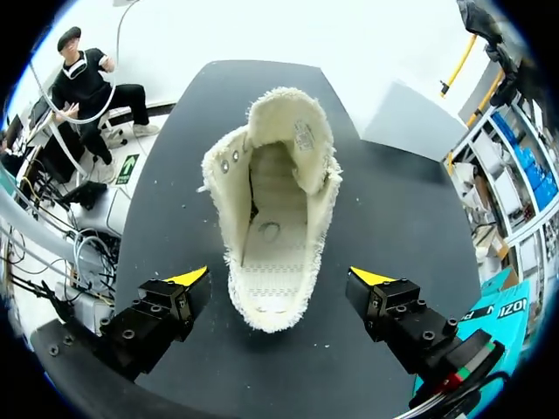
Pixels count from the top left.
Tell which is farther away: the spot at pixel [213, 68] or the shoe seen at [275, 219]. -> the spot at pixel [213, 68]
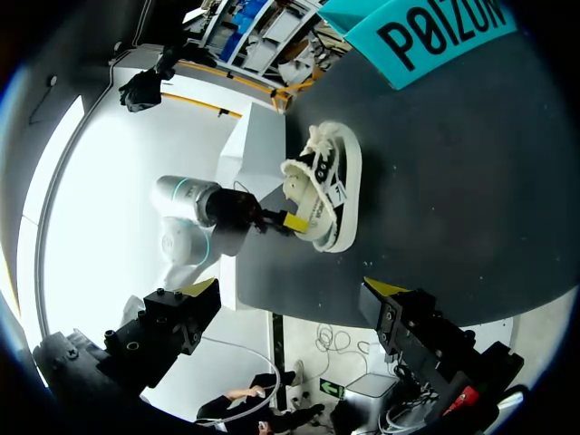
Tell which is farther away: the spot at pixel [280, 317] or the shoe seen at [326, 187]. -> the spot at pixel [280, 317]
